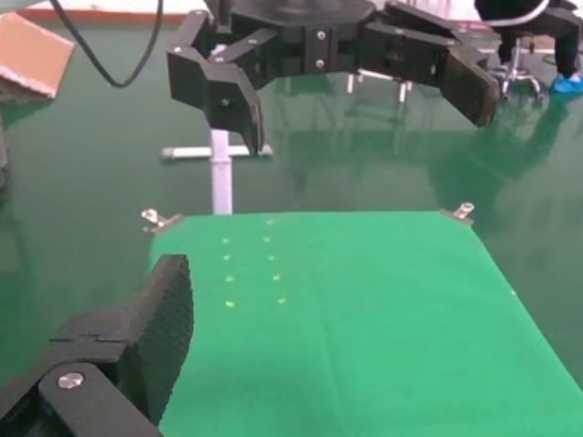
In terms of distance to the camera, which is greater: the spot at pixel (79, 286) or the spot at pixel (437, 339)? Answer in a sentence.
The more distant is the spot at pixel (79, 286).
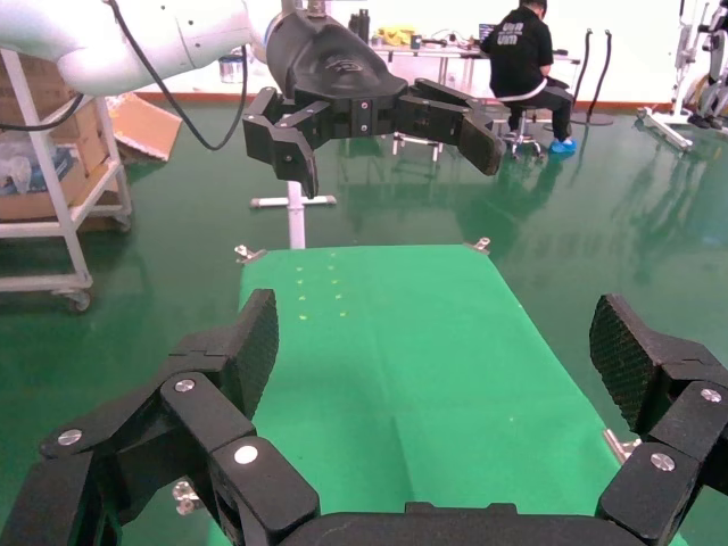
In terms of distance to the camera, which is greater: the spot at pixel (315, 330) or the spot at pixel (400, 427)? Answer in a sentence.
The more distant is the spot at pixel (315, 330).
